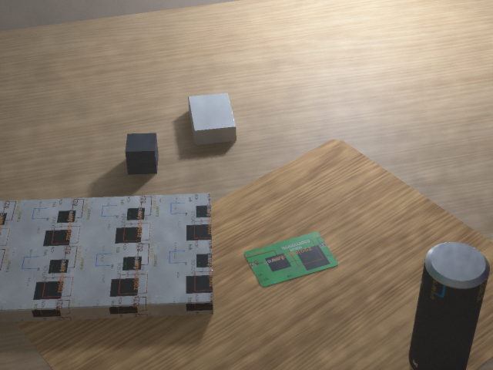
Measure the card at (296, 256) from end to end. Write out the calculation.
Physical size ≈ 8.5 cm
Edges: (252, 269), (328, 248)
Size in pixels = √((328 - 252)² + (269 - 248)²) = 79 px
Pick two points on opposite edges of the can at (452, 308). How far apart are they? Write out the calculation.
Physical size ≈ 5.1 cm
Edges: (418, 302), (479, 313)
Size in pixels = √((479 - 418)² + (313 - 302)²) = 62 px
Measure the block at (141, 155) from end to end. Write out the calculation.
Physical size ≈ 4.7 cm
Edges: (141, 133), (141, 173)
Size in pixels = 173 - 133 = 40 px
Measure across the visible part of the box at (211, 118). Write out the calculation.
Physical size ≈ 5.1 cm
Edges: (191, 120), (233, 116)
Size in pixels = √((233 - 191)² + (120 - 116)²) = 42 px
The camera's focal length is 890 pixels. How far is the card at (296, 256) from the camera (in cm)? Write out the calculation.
Depth = focal length · physical size / size in pixels = 890 · 8.5 / 79 = 95.8 cm
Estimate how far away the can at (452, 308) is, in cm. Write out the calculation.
Depth = focal length · physical size / size in pixels = 890 · 5.1 / 62 = 73.2 cm
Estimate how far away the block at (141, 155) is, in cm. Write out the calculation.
Depth = focal length · physical size / size in pixels = 890 · 4.7 / 40 = 104.6 cm
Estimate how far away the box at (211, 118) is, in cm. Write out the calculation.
Depth = focal length · physical size / size in pixels = 890 · 5.1 / 42 = 108.1 cm
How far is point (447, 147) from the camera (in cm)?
106.5
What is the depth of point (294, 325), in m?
0.86
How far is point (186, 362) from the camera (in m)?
0.82
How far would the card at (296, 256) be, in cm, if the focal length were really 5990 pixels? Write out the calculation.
Depth = focal length · physical size / size in pixels = 5990 · 8.5 / 79 = 644.5 cm
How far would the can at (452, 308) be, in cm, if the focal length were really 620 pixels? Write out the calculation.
Depth = focal length · physical size / size in pixels = 620 · 5.1 / 62 = 51.0 cm
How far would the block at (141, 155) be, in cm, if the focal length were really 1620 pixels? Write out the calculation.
Depth = focal length · physical size / size in pixels = 1620 · 4.7 / 40 = 190.3 cm
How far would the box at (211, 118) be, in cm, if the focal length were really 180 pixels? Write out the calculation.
Depth = focal length · physical size / size in pixels = 180 · 5.1 / 42 = 21.9 cm
